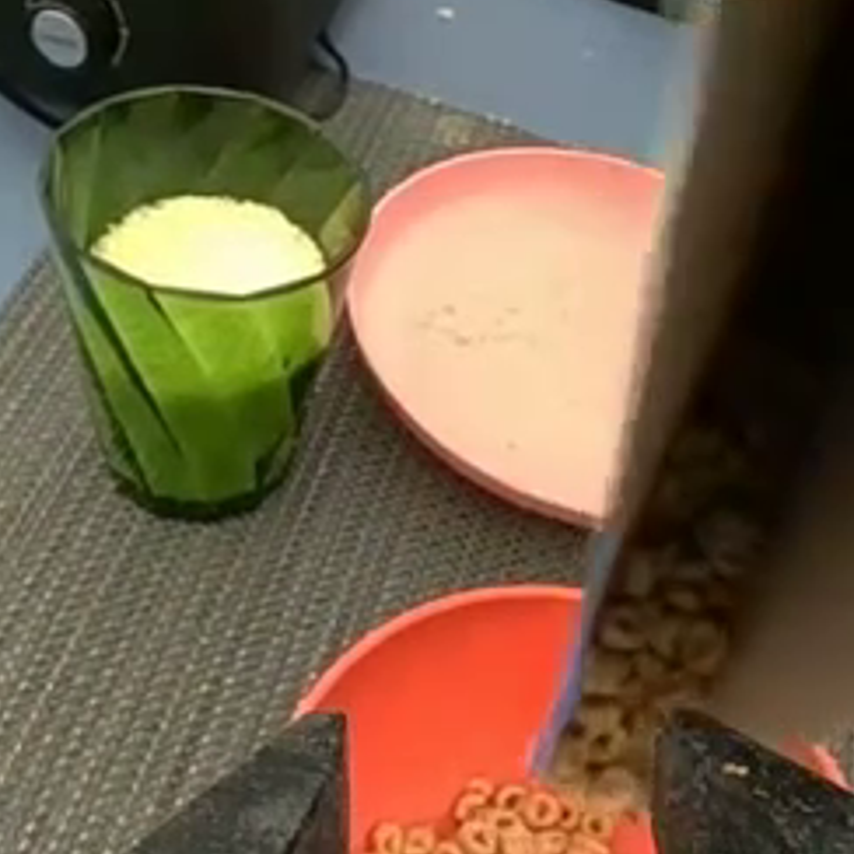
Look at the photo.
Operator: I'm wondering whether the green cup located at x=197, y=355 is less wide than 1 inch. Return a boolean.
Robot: False
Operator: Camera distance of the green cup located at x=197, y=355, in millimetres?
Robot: 304 millimetres.
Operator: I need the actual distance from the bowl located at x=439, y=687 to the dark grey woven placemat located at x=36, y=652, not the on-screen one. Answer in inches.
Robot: 4.9 inches.
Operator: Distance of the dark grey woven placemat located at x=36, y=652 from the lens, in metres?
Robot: 0.340 metres.
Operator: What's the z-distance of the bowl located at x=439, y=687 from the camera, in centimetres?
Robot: 30.8 centimetres.
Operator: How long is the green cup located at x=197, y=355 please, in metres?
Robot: 0.122 metres.
